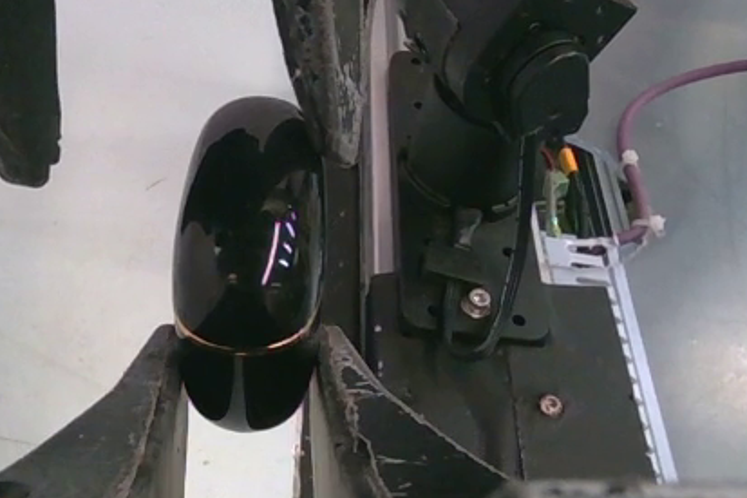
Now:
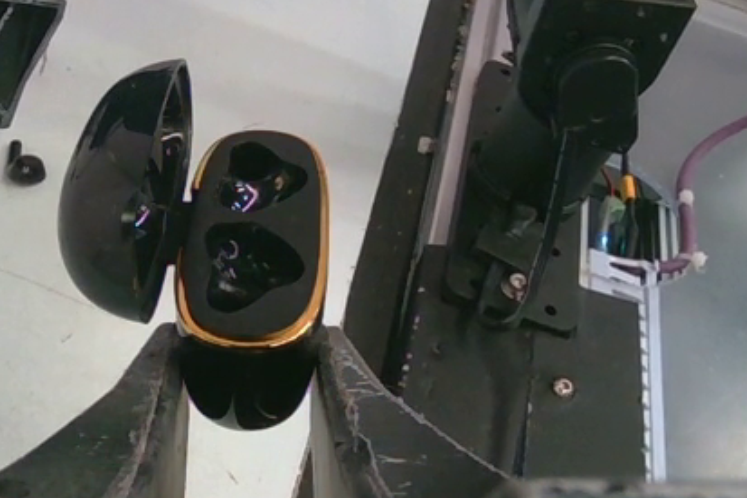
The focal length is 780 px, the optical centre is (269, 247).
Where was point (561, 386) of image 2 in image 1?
[548, 404]
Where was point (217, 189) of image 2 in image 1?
moved
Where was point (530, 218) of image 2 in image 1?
[476, 221]
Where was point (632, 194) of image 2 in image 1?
[574, 166]
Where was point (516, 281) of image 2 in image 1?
[476, 298]
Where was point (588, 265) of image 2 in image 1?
[546, 256]
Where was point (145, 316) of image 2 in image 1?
moved
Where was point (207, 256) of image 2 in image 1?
moved
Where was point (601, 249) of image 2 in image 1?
[555, 233]
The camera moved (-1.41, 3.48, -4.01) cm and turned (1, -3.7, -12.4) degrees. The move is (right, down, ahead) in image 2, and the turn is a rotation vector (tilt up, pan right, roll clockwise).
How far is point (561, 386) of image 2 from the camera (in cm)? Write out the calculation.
Match in image 1: (548, 404)
Lens distortion: small
Corrected for the turn = (548, 404) rotated by (-1, 3.7, 12.4) degrees = (564, 486)
Shift in y = 486 - 386 = 100 px
Pixels from centre = 486 - 247 = 239 px
Depth = (focal length * move down - pixels from centre * move ahead) / shift = (780 * 3.48 - 239 * (-4.01)) / 100 = (2714.4 - (-958.39)) / 100 = 3672.79 / 100 = 36.7 cm
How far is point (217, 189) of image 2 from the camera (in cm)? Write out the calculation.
Match in image 1: it moved, so can't triangulate
Depth ~ 12.8 cm
